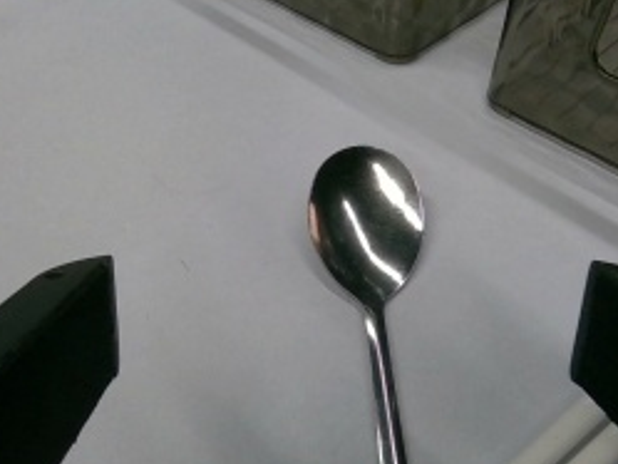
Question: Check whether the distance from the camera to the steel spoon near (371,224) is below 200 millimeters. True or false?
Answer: true

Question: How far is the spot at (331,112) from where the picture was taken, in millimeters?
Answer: 216 millimeters, roughly.

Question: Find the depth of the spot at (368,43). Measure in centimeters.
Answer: Around 23.7 centimeters.

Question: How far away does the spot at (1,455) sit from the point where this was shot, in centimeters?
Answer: Its depth is about 5.9 centimeters.

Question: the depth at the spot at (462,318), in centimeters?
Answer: Looks like 15.5 centimeters.

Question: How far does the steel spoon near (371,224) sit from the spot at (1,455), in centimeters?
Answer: Somewhere around 12.2 centimeters.

